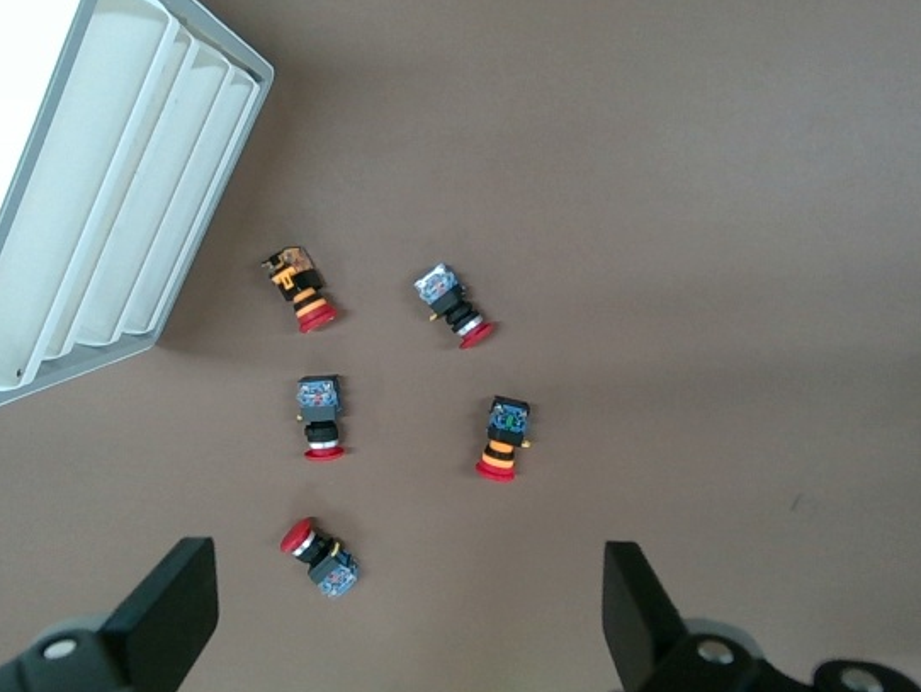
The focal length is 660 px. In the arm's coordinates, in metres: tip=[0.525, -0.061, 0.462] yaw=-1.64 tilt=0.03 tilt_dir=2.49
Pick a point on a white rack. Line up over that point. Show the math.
White rack: at (46, 255)
Spot straight below the gripper: (448, 339)
Gap right in the picture ≈ -0.233 m
Gap up in the picture ≈ 0.085 m
Picture right, in the arm's axes = (cos(yaw), sin(yaw)) = (cos(-1.64), sin(-1.64)) = (-0.069, -0.998)
Picture up, in the arm's axes = (-sin(yaw), cos(yaw)) = (0.998, -0.069)
Move = gap right · picture right + gap up · picture up = -0.233 · (-0.069, -0.998) + 0.085 · (0.998, -0.069) = (0.101, 0.227) m
New position = tip + move = (0.525, -0.061) + (0.101, 0.227) = (0.626, 0.166) m
Length of the move = √(0.101² + 0.227²) = 0.248 m
Lined up already (within 0.02 m)? 0.248 ≥ 0.02, so no
